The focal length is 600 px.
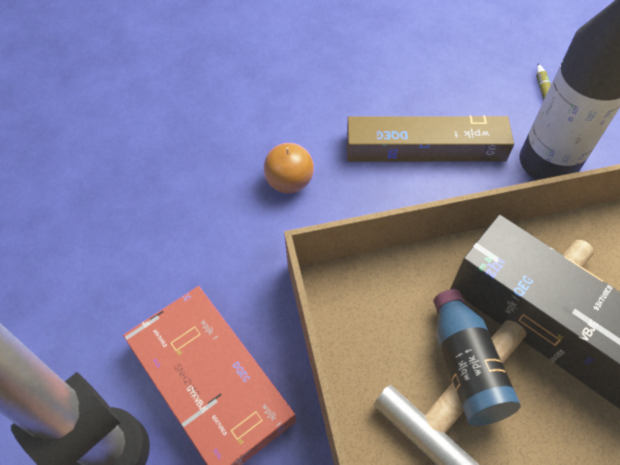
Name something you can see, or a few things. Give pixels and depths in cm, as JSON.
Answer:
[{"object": "bottle", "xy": [473, 362], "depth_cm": 55.6}, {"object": "box", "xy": [577, 319], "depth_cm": 55.6}]

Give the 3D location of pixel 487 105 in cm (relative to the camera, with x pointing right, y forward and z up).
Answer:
(23.8, 79.3, 17.0)

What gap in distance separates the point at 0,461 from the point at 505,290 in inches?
20.00

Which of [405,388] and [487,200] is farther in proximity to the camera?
[487,200]

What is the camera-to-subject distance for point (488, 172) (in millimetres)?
738

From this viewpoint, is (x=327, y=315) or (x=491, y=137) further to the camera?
(x=491, y=137)

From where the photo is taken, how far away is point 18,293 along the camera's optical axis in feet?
2.18

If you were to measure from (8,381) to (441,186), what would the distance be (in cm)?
51.2

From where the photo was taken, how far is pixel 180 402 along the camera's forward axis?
569mm

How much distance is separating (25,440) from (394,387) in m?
0.33

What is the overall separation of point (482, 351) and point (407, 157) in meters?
0.28

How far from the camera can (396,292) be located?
65.4cm

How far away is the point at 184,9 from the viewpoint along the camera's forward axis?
0.89m

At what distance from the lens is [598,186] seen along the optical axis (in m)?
0.67

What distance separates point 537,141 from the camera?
0.69m

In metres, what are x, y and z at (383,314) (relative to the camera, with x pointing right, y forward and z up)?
(0.079, 0.641, -0.088)

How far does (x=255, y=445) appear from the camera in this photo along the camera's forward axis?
54.9cm
